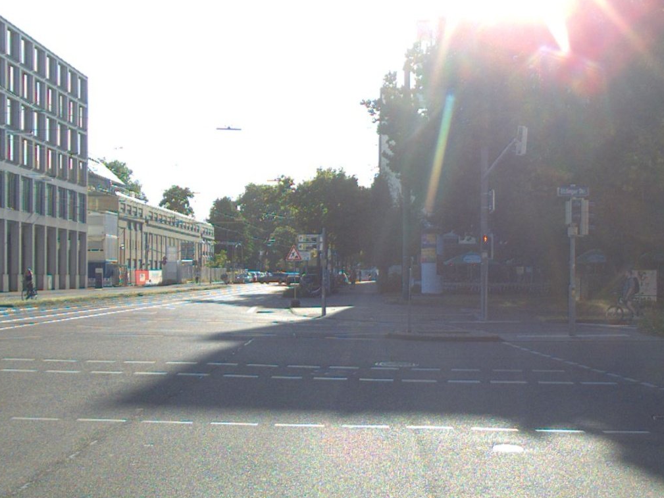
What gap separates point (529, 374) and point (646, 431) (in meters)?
5.90

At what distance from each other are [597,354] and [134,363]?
8.73m

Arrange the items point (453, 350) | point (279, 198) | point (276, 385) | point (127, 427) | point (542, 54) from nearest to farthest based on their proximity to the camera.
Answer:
point (127, 427), point (276, 385), point (453, 350), point (542, 54), point (279, 198)

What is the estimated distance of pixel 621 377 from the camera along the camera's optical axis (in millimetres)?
16827

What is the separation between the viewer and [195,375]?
16.3m

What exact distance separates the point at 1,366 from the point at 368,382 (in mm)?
6186

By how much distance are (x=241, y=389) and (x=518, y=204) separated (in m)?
30.8

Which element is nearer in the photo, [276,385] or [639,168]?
[276,385]

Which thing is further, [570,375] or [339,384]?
[570,375]

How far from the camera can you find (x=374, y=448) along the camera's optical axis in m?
9.82

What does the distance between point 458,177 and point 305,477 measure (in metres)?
41.9

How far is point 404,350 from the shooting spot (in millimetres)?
21384

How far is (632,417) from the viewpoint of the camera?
1219 cm

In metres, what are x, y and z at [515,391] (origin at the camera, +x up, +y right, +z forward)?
(-1.92, 2.58, 14.81)

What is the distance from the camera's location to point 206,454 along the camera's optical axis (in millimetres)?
9406

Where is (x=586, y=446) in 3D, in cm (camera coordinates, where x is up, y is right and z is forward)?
(-180, 243, 1001)

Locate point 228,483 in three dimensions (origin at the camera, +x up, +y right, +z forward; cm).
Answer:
(-170, -78, 810)

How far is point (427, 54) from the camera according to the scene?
51.3m

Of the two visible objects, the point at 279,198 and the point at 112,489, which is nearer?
the point at 112,489

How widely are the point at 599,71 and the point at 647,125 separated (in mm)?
2883

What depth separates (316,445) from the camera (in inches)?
398

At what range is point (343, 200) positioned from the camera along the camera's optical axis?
75317 mm

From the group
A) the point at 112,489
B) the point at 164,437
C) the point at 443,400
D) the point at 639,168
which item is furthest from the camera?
the point at 639,168
